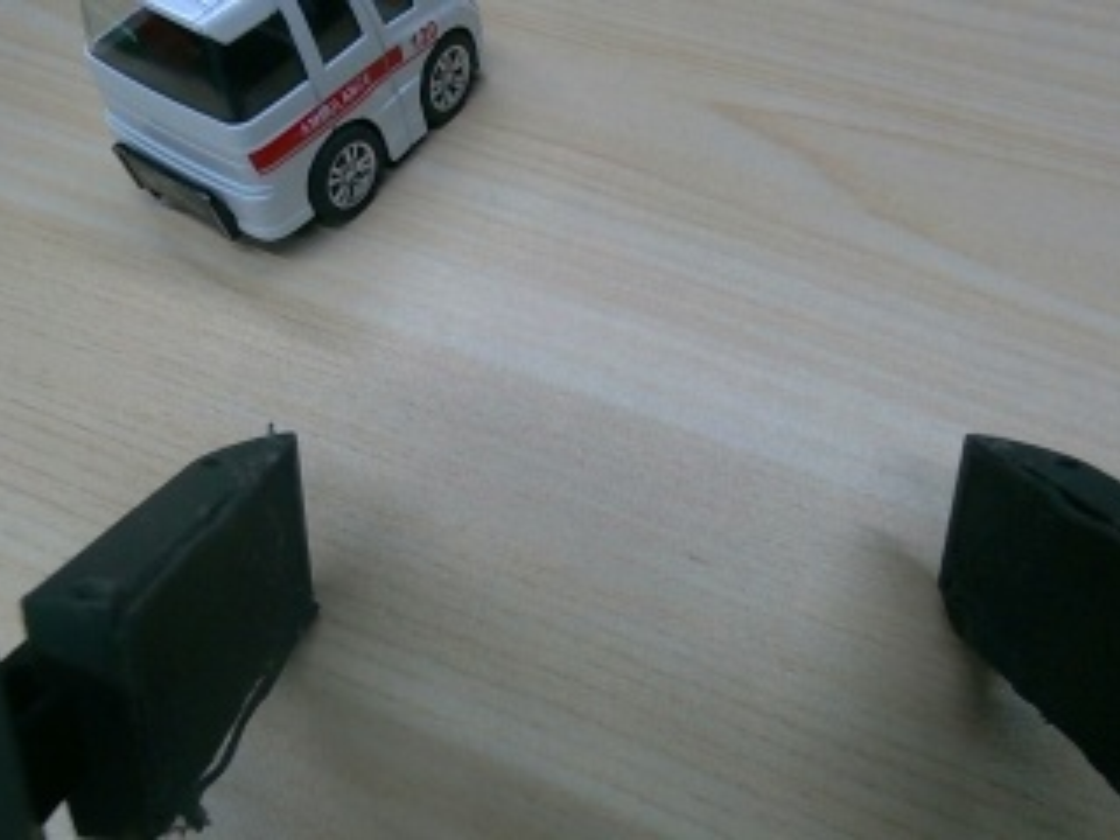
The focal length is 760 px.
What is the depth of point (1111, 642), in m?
0.065
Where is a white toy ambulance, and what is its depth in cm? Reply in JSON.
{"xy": [274, 96], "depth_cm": 10.9}
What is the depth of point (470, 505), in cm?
10.6
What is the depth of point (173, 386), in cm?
11.6
